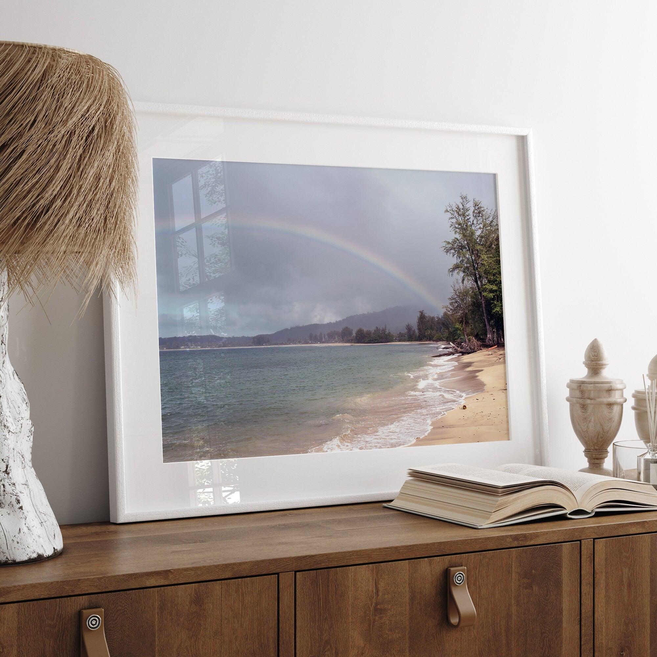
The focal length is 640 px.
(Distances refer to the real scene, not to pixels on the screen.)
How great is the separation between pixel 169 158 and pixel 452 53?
0.71m

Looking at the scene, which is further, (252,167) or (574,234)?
(574,234)

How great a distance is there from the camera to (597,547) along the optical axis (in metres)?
1.10

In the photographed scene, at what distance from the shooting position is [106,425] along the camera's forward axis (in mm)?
1229

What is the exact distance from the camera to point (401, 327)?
1.41 m

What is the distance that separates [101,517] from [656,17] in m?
1.78

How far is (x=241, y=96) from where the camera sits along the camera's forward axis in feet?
4.38

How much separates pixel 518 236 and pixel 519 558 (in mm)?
754

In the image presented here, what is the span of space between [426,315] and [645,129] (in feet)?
2.59

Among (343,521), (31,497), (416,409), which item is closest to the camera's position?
(31,497)

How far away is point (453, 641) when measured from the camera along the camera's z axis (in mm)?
1026

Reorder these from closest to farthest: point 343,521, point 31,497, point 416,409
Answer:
point 31,497 < point 343,521 < point 416,409

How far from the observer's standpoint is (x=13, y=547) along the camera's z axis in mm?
928

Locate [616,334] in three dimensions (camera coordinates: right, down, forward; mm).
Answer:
(717, 16, 1596)

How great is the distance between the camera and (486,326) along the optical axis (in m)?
1.46

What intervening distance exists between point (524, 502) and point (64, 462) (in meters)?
0.85

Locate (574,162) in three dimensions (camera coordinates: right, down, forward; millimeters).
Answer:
(603, -407, 1570)

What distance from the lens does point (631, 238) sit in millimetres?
1616

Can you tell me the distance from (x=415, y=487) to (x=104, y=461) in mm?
603

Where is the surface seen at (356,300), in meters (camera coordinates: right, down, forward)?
(0.06, -0.06, 1.38)

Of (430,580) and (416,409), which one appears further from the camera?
(416,409)

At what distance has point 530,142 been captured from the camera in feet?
4.94
